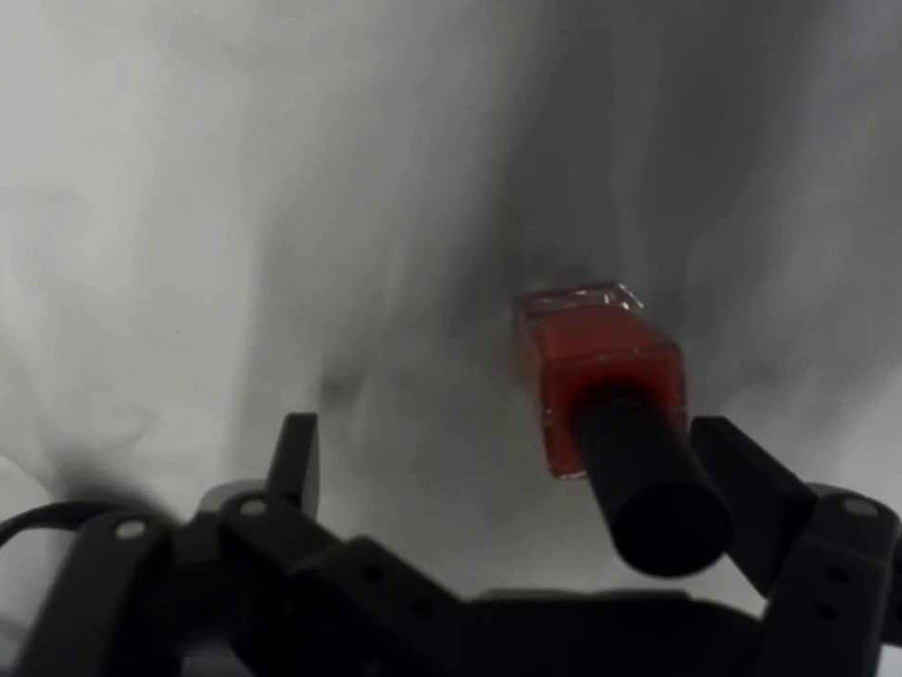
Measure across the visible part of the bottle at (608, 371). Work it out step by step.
True size ≈ 2.8 cm
Opposite edges: (535, 390), (681, 354)
Size in the image = √((681 - 535)² + (390 - 354)²) = 150 px
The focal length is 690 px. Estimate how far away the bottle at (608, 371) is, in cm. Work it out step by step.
Distance = focal length × true size / size in the image = 690 × 2.8 / 150 = 12.9 cm
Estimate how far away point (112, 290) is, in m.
0.179
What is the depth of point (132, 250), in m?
0.174
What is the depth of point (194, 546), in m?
0.112
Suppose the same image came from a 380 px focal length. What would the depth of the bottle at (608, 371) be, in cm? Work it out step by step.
Distance = focal length × true size / size in the image = 380 × 2.8 / 150 = 7.1 cm
